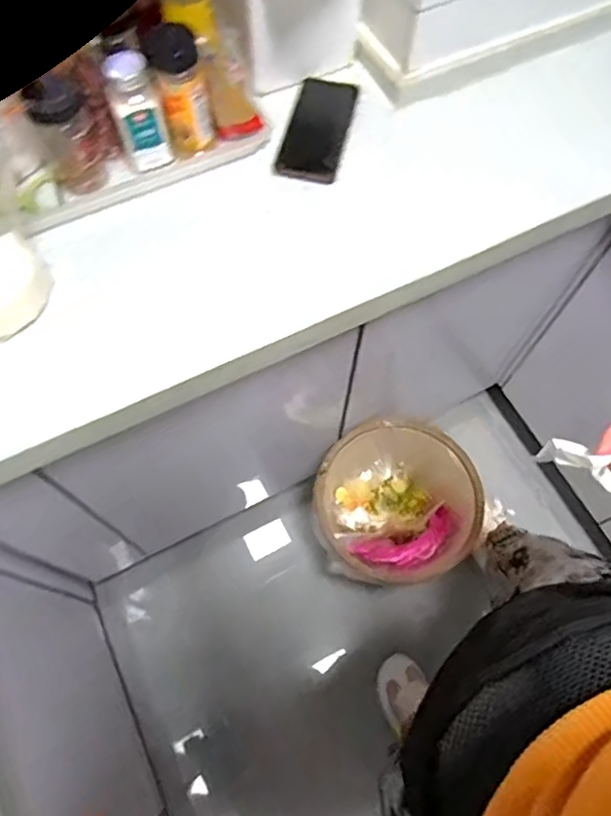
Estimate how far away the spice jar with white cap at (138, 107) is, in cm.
65.2
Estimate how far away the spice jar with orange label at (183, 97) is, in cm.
65.5
